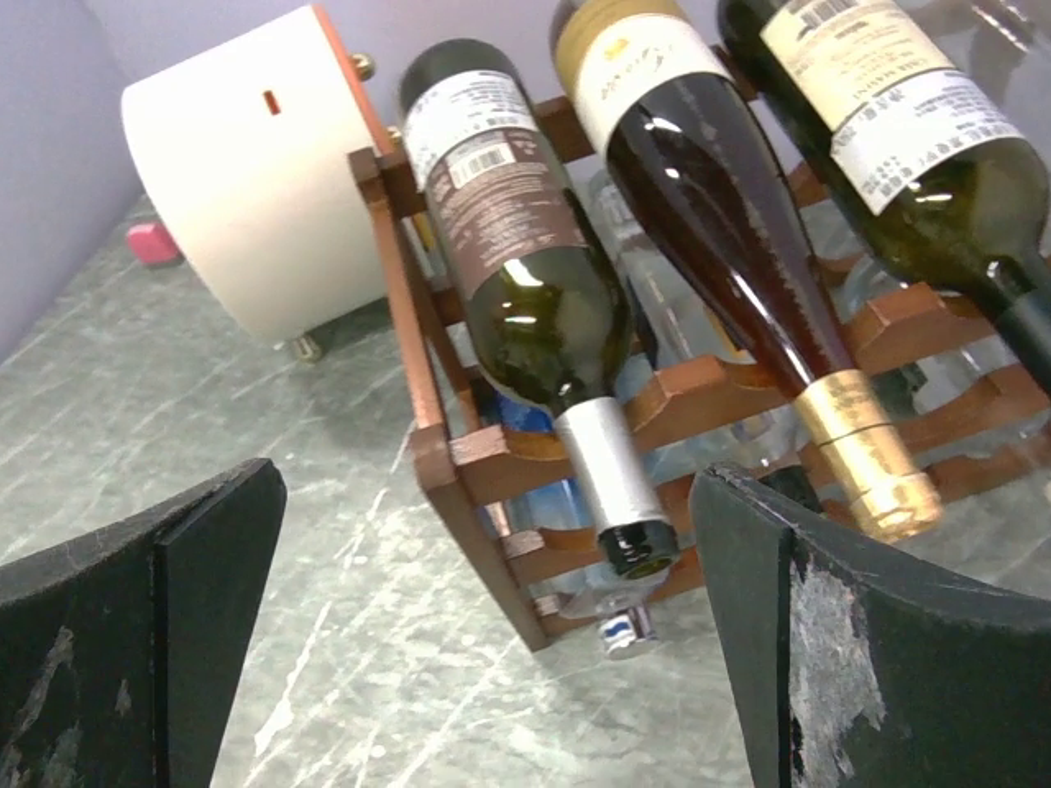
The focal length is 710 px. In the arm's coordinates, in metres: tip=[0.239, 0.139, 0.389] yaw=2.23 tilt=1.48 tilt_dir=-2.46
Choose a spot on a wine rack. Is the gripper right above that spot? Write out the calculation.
Wine rack: at (481, 463)
Spot straight below the gripper: (613, 753)
Error right in the picture ≈ -0.031 m
Error up in the picture ≈ 0.073 m
Picture right, in the arm's axes = (cos(yaw), sin(yaw)) = (cos(2.23), sin(2.23)) = (-0.612, 0.790)
Picture up, in the arm's axes = (-sin(yaw), cos(yaw)) = (-0.790, -0.612)
Move = error right × picture right + error up × picture up = -0.031 × (-0.612, 0.790) + 0.073 × (-0.790, -0.612) = (-0.039, -0.069) m
New position = tip + move = (0.239, 0.139) + (-0.039, -0.069) = (0.200, 0.070) m
Length of the move = √((-0.039)² + (-0.069)²) = 0.079 m
Lined up (within 0.02 m)? 0.079 ≥ 0.02, so no
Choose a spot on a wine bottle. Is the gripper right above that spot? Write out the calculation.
Wine bottle: at (927, 164)
Spot straight below the gripper: (613, 753)
Error right in the picture ≈ 0.165 m
Error up in the picture ≈ 0.178 m
Picture right, in the arm's axes = (cos(yaw), sin(yaw)) = (cos(2.23), sin(2.23)) = (-0.612, 0.790)
Picture up, in the arm's axes = (-sin(yaw), cos(yaw)) = (-0.790, -0.612)
Move = error right × picture right + error up × picture up = 0.165 × (-0.612, 0.790) + 0.178 × (-0.790, -0.612) = (-0.242, 0.021) m
New position = tip + move = (0.239, 0.139) + (-0.242, 0.021) = (-0.003, 0.160) m
Length of the move = √((-0.242)² + 0.021²) = 0.243 m
Lined up (within 0.02 m)? 0.243 ≥ 0.02, so no
